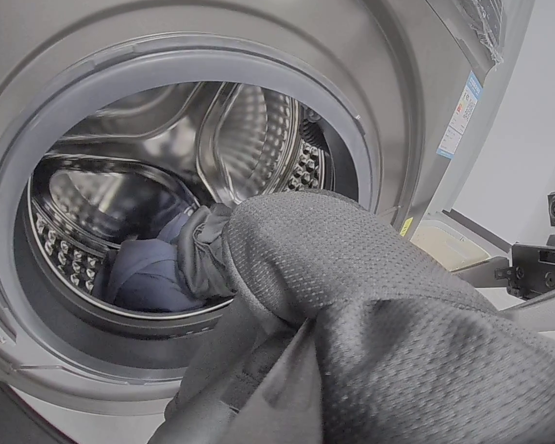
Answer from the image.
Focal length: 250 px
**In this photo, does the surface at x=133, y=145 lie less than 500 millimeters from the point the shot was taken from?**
yes

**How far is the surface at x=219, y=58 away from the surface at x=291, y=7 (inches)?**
2.0 inches

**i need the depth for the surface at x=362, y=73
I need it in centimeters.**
15.4 centimeters

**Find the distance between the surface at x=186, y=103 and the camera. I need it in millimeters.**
362 millimeters

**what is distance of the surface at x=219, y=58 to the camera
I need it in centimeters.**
10.6 centimeters

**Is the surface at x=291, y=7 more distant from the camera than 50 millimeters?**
yes

